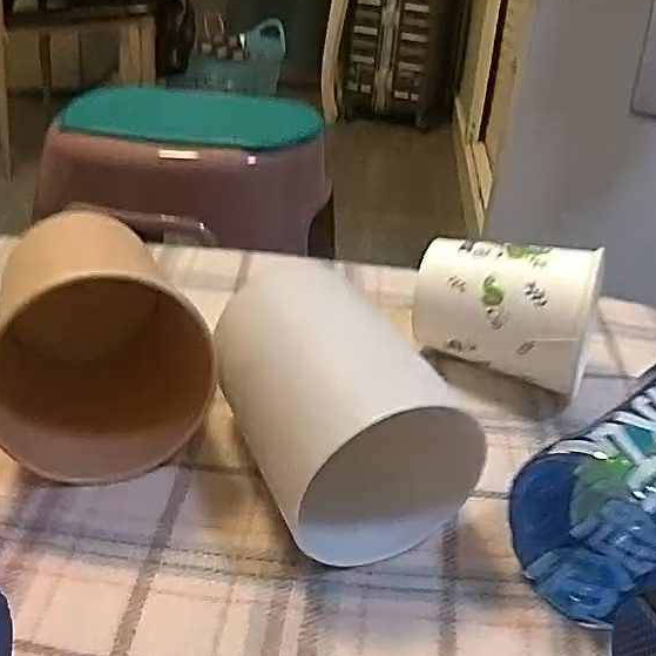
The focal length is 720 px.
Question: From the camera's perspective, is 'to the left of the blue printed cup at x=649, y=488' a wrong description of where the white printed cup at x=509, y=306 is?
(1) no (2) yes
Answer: 1

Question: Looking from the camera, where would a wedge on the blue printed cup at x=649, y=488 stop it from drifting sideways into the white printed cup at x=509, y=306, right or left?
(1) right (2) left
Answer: 2

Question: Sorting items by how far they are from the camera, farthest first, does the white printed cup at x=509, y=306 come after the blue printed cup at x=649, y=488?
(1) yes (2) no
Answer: 2

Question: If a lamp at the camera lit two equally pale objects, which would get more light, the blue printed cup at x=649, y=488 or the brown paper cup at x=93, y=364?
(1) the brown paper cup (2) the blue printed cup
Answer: 2

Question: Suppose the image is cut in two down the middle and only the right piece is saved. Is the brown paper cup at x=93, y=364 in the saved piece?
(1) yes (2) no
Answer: 2

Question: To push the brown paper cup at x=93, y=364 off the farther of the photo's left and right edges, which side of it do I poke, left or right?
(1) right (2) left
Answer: 2

